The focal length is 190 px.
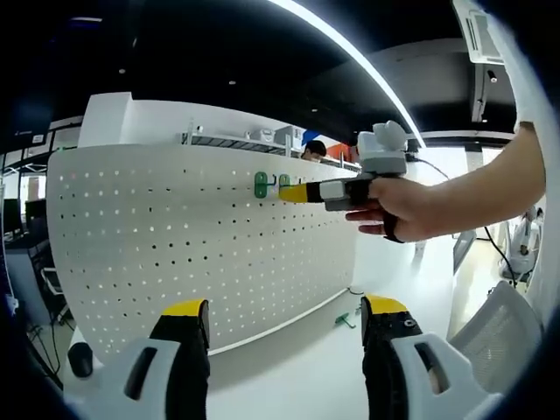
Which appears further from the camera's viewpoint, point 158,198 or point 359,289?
point 359,289

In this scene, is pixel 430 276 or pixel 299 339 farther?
pixel 430 276

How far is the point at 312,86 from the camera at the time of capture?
245.1cm

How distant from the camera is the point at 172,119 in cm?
211.9

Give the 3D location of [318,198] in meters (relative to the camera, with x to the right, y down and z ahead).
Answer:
(0.045, -0.020, 0.237)

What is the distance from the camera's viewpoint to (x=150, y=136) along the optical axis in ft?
6.413

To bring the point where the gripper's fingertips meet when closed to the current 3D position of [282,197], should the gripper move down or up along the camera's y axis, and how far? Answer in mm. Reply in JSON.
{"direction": "up", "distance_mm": 74}

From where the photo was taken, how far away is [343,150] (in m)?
4.428

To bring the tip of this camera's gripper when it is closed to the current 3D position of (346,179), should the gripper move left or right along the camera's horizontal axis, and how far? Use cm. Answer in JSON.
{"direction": "right", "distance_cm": 8.2}

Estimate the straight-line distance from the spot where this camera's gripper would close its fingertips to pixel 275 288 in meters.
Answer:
0.249

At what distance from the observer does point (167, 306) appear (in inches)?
8.60

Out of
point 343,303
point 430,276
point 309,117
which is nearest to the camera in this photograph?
point 343,303

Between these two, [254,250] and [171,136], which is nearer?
[254,250]

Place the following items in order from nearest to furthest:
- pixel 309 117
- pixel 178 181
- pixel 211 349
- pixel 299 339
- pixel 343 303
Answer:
pixel 178 181
pixel 211 349
pixel 299 339
pixel 343 303
pixel 309 117

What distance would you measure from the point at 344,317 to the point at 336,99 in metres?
3.461

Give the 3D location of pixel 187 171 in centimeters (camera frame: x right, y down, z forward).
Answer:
(-13.5, -6.0, 23.2)

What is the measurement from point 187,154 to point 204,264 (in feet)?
0.543

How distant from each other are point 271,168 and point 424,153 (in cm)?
574.8

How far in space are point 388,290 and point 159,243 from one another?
0.626 meters

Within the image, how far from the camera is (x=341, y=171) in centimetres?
46.6

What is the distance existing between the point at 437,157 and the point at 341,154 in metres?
3.205

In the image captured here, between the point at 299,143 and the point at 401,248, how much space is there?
2.642m

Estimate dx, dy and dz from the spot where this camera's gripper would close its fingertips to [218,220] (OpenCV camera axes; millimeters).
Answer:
(-96, -41, 145)

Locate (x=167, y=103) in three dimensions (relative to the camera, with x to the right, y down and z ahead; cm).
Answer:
(-174.1, -165.8, 201.7)

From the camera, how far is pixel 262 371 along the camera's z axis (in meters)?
0.237

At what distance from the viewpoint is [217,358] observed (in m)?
0.257

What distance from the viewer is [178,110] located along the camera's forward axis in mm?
2152
